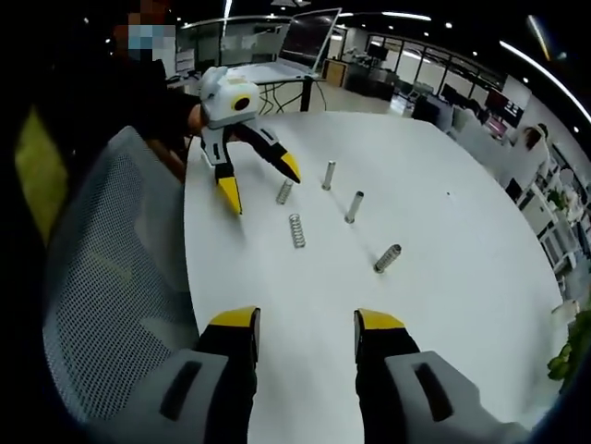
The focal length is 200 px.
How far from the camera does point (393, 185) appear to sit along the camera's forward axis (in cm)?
38.7

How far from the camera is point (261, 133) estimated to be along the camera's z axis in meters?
0.266

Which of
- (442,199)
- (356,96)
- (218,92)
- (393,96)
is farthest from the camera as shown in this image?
(393,96)

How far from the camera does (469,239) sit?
1.048ft

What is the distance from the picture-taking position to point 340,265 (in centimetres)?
26.0

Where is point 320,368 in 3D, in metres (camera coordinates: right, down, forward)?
(0.020, 0.158, 0.175)

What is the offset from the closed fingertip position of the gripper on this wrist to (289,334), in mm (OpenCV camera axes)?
(-19, 61, 73)

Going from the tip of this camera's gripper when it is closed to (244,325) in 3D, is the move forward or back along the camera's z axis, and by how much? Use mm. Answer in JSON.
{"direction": "back", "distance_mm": 40}

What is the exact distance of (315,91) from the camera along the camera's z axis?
3429 millimetres

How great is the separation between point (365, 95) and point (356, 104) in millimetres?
1178

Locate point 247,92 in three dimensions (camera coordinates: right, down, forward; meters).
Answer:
(-0.069, -0.169, 0.198)

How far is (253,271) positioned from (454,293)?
32.1cm

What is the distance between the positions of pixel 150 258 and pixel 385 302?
32.0 cm

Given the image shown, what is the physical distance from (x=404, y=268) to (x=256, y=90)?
1.074ft

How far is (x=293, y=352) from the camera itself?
7.29 inches

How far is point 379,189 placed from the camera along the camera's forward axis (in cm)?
37.2

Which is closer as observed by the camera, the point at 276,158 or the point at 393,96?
the point at 276,158

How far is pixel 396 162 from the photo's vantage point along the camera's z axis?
17.87 inches

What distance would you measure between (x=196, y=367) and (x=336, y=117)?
716mm

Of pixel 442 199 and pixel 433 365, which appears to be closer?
pixel 433 365

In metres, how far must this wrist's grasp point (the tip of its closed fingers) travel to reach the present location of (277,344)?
0.100

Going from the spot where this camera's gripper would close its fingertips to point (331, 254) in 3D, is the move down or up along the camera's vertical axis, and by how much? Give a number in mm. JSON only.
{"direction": "up", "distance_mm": 22}

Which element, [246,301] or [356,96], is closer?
[246,301]

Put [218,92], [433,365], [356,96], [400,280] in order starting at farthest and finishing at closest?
[356,96]
[400,280]
[218,92]
[433,365]

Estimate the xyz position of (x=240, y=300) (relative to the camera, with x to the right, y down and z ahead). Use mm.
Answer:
(-75, 89, 217)

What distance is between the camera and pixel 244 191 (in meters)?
0.329

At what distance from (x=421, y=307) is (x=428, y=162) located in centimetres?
46.9
